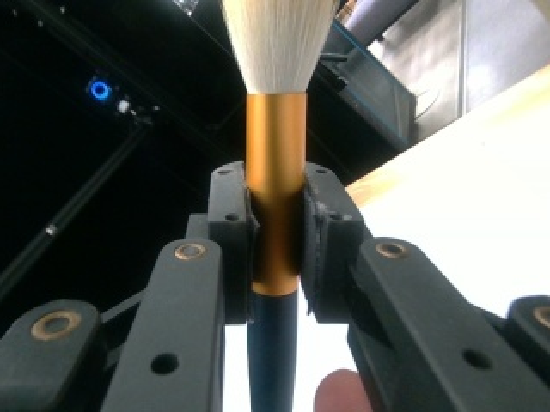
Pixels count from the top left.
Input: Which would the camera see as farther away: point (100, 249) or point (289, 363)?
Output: point (100, 249)
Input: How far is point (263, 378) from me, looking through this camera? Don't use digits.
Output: four inches
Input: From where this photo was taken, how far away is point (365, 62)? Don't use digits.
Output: seventy-four inches
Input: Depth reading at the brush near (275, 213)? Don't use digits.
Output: four inches
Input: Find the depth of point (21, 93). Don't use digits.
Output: forty-six inches
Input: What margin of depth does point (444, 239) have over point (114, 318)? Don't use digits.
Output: ten inches
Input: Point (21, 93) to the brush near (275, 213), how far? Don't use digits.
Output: fifty-six inches
